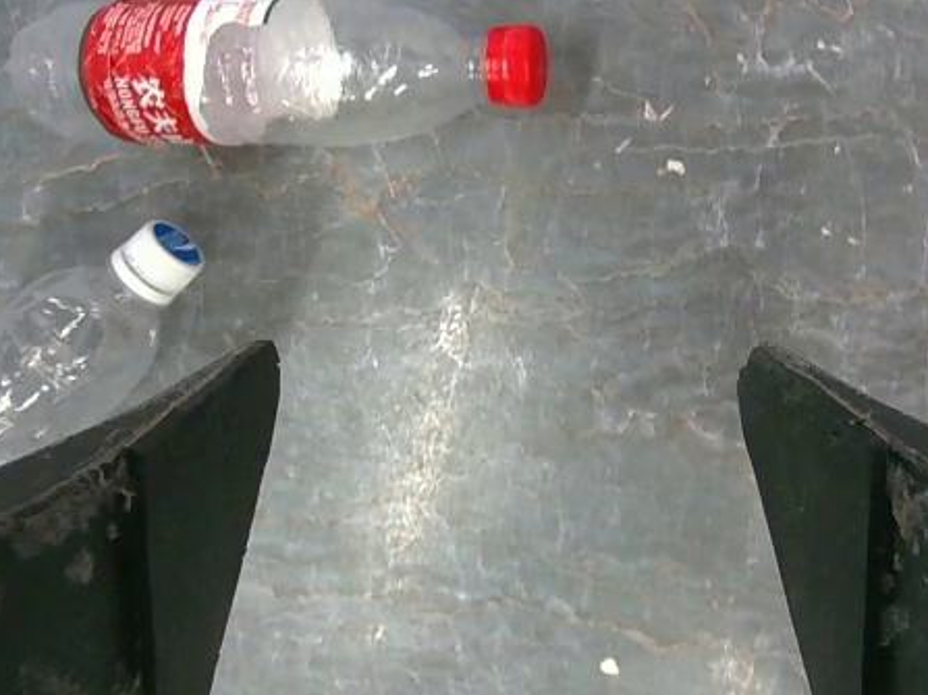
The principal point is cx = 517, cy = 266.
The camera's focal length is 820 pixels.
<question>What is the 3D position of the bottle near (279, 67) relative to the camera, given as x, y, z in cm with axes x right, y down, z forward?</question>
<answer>[-9.2, -7.7, 31.2]</answer>
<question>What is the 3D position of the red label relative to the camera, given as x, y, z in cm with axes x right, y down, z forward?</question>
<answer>[-15.4, -8.0, 32.3]</answer>
